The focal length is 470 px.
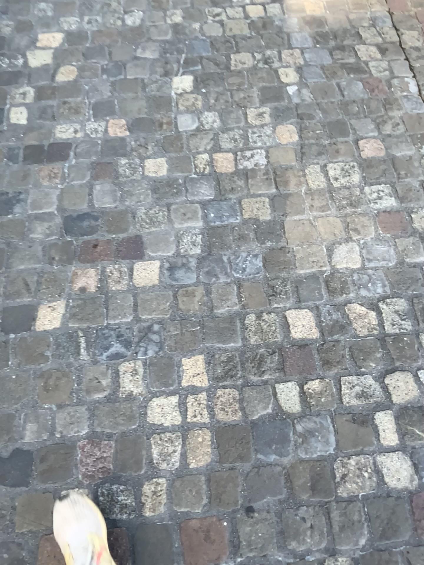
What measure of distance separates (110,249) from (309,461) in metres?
0.85

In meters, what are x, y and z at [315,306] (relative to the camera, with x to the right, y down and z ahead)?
(0.31, 0.08, 1.40)

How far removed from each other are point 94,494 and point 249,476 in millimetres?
385

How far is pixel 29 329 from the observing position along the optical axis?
137 cm

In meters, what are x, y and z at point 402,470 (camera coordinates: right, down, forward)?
(0.48, 0.48, 1.18)

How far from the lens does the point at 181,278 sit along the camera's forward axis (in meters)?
1.44

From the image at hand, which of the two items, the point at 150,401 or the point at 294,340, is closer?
the point at 150,401

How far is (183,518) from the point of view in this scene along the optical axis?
1132mm

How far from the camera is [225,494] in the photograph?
1.16m

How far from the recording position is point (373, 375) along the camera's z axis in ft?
4.27

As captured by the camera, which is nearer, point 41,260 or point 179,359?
point 179,359

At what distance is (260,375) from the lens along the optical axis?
4.27 ft

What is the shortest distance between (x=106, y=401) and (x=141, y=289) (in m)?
0.35

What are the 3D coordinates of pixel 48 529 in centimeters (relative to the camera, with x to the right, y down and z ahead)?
(-39, 59, 112)

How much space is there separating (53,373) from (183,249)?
534mm

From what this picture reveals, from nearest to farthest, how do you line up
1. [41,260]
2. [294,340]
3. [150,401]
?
[150,401], [294,340], [41,260]

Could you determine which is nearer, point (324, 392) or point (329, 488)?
point (329, 488)

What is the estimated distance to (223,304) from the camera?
1.40 m

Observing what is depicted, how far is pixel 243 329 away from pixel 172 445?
38 cm

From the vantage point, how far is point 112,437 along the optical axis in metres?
1.23

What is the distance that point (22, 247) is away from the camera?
4.90 ft

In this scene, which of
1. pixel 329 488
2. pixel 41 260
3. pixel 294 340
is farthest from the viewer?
pixel 41 260

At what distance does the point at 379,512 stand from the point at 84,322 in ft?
3.04
